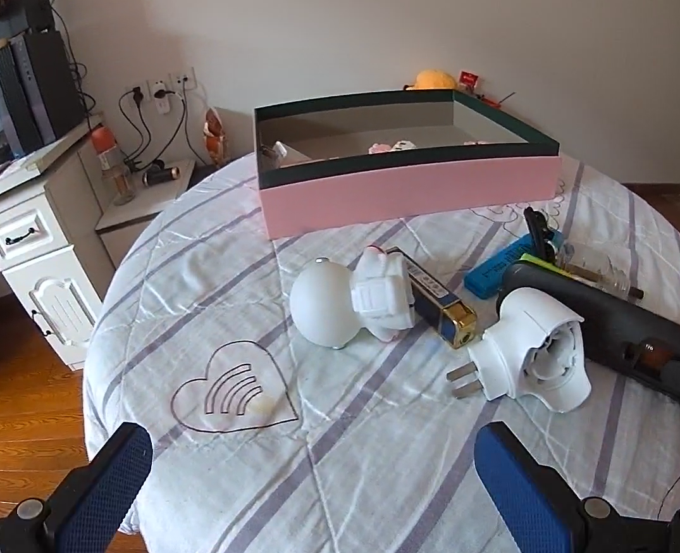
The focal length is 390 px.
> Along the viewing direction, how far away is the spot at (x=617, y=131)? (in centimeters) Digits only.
164.2
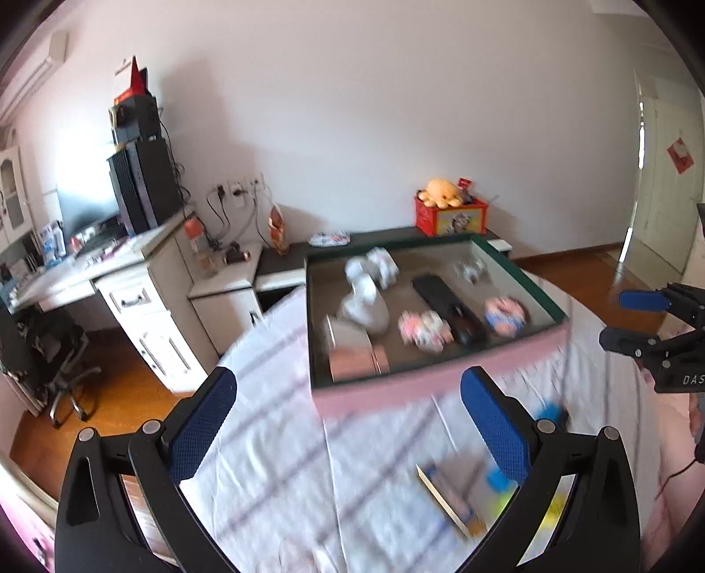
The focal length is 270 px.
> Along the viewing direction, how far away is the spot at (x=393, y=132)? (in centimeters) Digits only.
113.1
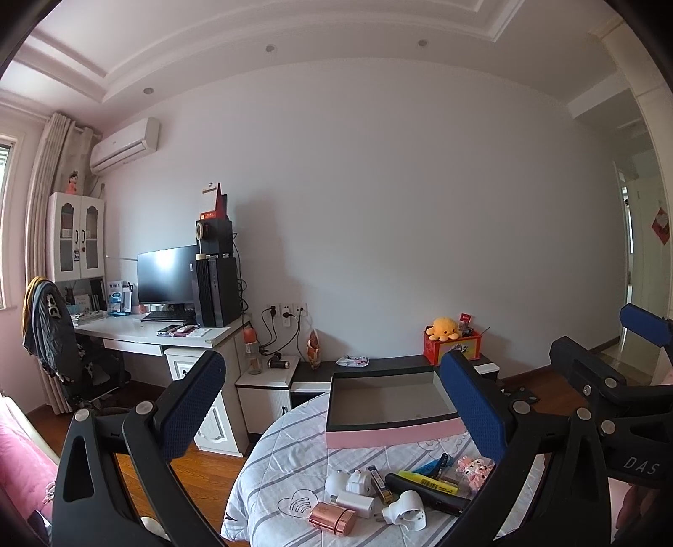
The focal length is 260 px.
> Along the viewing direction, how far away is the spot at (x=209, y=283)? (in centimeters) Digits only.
126.0
